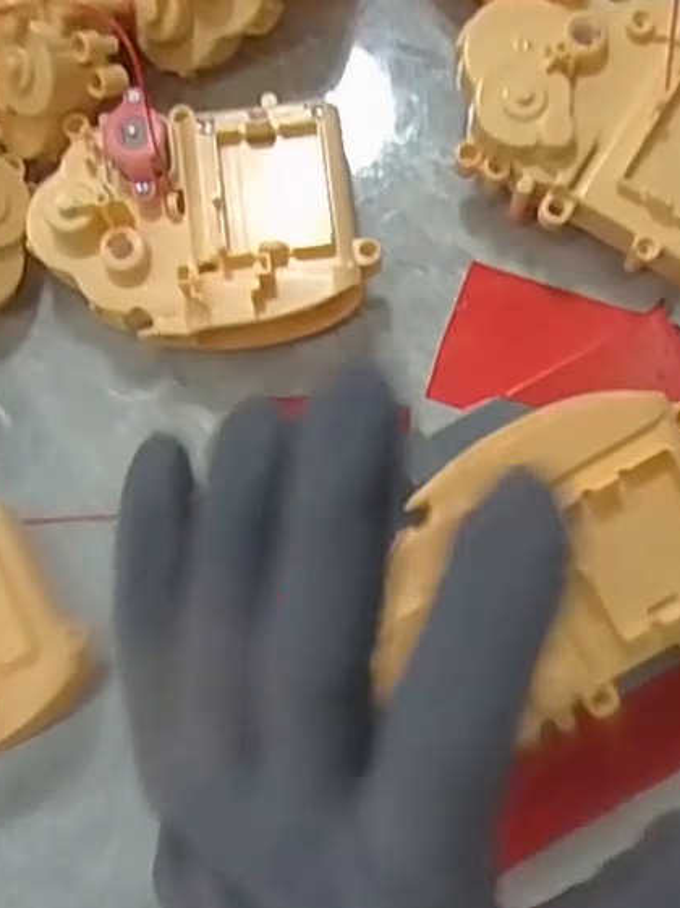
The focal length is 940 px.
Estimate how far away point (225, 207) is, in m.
0.272
